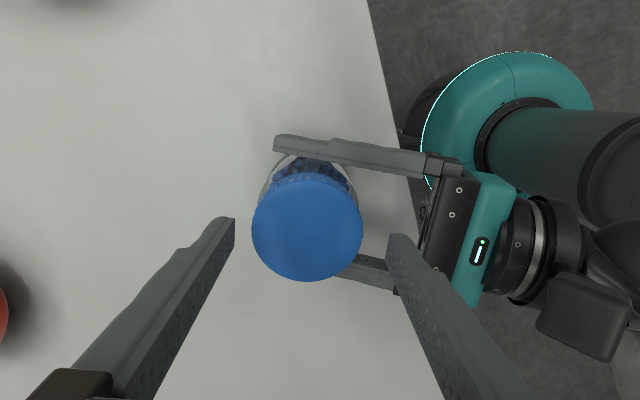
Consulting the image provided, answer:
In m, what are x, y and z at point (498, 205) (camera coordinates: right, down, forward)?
(0.100, 0.003, 0.175)

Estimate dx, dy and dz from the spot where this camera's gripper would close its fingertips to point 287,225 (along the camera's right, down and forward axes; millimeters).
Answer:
(-14, -7, 5)

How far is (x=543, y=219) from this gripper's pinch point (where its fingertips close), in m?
0.131

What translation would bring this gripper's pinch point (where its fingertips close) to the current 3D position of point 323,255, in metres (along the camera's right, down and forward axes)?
(0.006, 0.011, 0.011)

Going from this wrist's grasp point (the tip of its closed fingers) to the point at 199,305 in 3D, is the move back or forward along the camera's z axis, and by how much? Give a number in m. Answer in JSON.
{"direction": "back", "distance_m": 0.054}

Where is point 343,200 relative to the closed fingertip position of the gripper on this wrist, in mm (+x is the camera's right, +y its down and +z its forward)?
(17, -21, 1)

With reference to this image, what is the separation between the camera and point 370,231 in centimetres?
30.3

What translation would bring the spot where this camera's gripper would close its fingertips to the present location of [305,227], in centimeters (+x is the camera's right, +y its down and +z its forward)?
(-0.4, -0.6, 0.6)

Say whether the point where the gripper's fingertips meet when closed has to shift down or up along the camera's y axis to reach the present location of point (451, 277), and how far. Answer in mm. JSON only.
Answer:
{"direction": "down", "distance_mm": 27}

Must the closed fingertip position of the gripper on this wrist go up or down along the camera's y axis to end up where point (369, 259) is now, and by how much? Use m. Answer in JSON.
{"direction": "down", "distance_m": 0.022}

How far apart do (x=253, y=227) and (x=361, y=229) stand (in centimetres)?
6.0

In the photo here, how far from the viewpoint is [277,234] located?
0.174 m

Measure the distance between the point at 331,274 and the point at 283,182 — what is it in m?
0.061

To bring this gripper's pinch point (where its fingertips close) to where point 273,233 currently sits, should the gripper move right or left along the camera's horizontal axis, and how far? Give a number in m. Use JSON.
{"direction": "left", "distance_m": 0.021}

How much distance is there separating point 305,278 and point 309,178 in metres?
0.060

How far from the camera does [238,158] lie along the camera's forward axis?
0.912 feet

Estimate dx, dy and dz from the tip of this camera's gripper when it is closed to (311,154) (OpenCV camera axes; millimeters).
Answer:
(-1, -51, 38)

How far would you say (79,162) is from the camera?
276mm

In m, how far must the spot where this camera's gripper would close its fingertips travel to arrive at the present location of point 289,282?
0.167

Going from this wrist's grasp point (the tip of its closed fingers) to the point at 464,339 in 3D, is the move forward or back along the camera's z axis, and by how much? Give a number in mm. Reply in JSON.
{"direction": "back", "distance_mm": 75}
